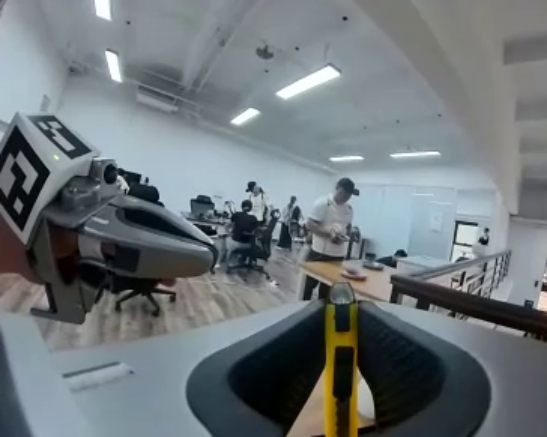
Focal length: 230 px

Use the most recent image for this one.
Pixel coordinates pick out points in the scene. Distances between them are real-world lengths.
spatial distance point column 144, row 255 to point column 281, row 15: 3.4 metres
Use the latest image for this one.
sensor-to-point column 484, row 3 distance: 1.0 metres
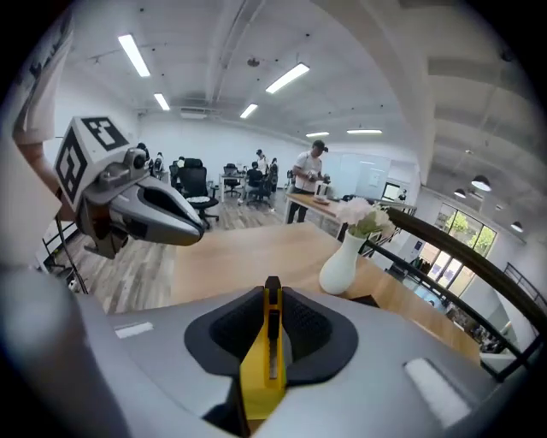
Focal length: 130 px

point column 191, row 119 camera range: 3.7 metres
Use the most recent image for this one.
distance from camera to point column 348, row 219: 0.3 metres
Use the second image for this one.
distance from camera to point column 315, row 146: 1.8 metres
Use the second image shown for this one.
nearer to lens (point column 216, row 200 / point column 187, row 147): point column 216, row 200
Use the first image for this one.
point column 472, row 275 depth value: 1.8 metres
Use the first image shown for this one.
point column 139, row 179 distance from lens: 4.9 metres
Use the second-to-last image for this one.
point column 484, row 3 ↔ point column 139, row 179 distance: 6.6 metres
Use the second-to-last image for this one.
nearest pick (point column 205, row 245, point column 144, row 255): point column 144, row 255
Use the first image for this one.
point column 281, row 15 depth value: 2.3 metres
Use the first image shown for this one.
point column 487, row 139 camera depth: 1.4 metres
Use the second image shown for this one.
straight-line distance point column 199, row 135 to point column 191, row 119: 0.7 metres
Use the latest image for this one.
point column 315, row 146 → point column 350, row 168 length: 3.8 metres
